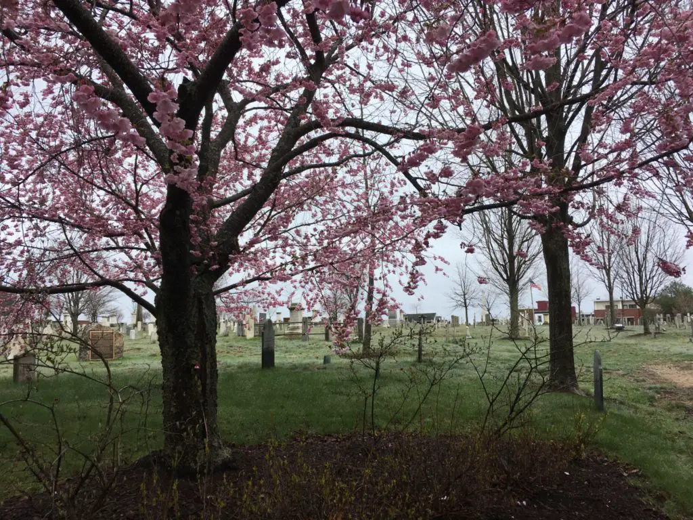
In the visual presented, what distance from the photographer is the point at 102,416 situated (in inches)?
277

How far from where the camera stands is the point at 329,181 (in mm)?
9625

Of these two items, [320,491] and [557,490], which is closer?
[320,491]

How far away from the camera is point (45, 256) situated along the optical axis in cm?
749

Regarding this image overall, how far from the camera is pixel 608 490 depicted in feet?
15.0

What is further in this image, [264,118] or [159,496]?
[264,118]

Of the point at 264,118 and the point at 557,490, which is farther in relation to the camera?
the point at 264,118

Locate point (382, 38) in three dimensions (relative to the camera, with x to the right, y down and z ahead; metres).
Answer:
(0.37, -2.29, 4.62)

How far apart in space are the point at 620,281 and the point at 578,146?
21.8m

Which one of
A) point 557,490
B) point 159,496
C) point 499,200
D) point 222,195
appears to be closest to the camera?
point 159,496

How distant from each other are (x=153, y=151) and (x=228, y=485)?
3411 millimetres

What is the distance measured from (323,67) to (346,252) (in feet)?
16.0

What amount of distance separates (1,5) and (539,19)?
335 centimetres

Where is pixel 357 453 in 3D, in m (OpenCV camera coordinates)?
(0.13, 2.24, 5.18)

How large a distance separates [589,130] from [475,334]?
1784cm

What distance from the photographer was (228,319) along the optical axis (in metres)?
26.9

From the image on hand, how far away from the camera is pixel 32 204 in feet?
22.9

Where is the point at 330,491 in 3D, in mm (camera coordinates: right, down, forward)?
(-129, 1873, 3607)

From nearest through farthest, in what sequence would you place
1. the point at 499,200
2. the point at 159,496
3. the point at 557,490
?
the point at 159,496
the point at 557,490
the point at 499,200

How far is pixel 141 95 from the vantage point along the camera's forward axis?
3965mm

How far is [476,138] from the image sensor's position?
371cm

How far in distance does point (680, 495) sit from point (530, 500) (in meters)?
1.72

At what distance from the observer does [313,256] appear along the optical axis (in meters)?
8.33
